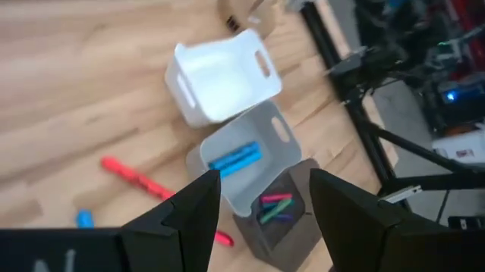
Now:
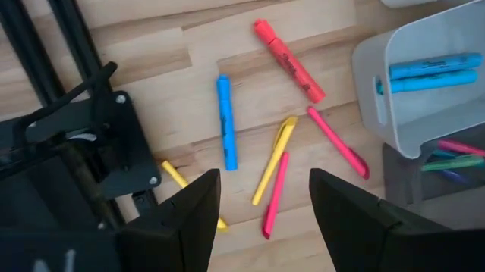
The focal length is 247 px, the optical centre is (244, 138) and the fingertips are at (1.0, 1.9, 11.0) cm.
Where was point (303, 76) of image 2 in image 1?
[155, 188]
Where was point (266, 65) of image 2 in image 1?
[121, 189]
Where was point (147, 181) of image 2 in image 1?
out of view
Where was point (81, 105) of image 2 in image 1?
out of view
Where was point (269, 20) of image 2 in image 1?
[114, 155]
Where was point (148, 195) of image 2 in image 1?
out of view
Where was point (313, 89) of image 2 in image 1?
[166, 195]
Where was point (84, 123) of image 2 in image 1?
out of view
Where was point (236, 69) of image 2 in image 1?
[94, 201]
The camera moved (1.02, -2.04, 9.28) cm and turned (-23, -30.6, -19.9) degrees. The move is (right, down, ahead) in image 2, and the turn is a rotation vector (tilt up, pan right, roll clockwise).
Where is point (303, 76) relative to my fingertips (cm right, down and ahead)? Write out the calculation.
In image 1: (155, 188)
Lens distortion: small
With the camera's turn undone = (155, 188) rotated by (23, 30.6, 19.9) degrees = (296, 78)
Shift in x = 296 − 303 = -7 px, too small to triangulate
Estimated depth ≈ 29.2 cm
Right of the camera = (x − centre x) × depth ÷ focal length = (303 − 244) × 29.2 ÷ 247 = 7.0 cm
Down from the camera = (y − centre y) × depth ÷ focal length = (76 − 138) × 29.2 ÷ 247 = -7.3 cm
Offset = (right, down, depth) − fingertips = (7.0, -7.3, 29.2) − (1.0, 1.9, 11.0) = (6.0, -9.2, 18.2) cm
If I closed now, would that point be between the fingertips? no
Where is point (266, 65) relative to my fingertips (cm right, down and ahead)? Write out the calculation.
In image 1: (121, 189)
Lens distortion: small
With the camera's turn undone = (121, 189) rotated by (23, 30.6, 19.9) degrees = (268, 69)
Shift in y = 69 − 65 = 4 px, too small to triangulate
Estimated depth ≈ 30.1 cm
Right of the camera = (x − centre x) × depth ÷ focal length = (266 − 244) × 30.1 ÷ 247 = 2.7 cm
Down from the camera = (y − centre y) × depth ÷ focal length = (65 − 138) × 30.1 ÷ 247 = -8.9 cm
Offset = (right, down, depth) − fingertips = (2.7, -8.9, 30.1) − (1.0, 1.9, 11.0) = (1.7, -10.8, 19.1) cm
If I closed now, would that point be between the fingertips? no
